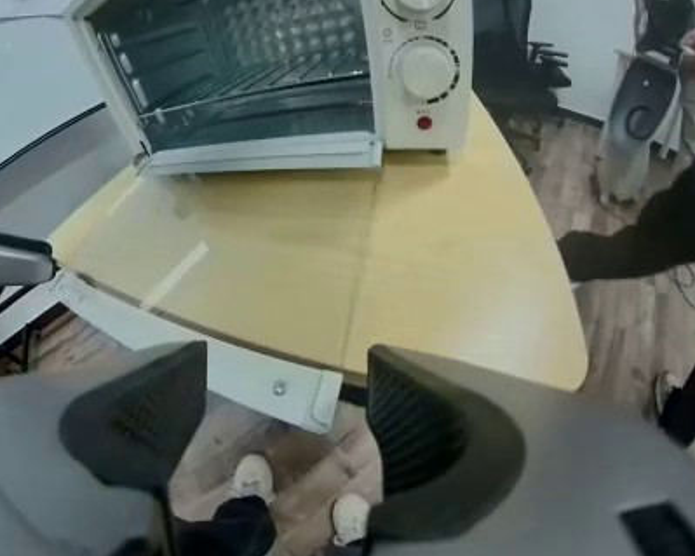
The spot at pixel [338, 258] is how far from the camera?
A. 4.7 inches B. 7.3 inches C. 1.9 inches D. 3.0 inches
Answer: B
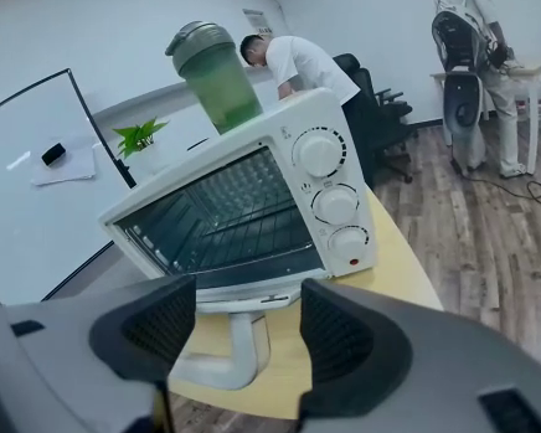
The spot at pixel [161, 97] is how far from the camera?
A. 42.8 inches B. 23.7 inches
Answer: A
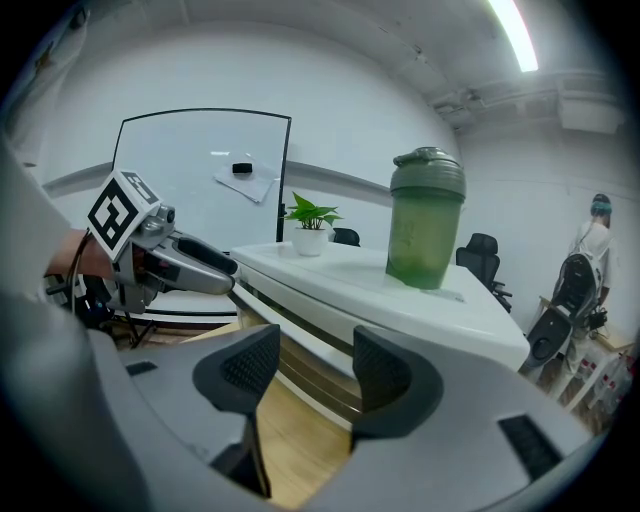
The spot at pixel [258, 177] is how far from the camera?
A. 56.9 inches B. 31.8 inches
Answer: B
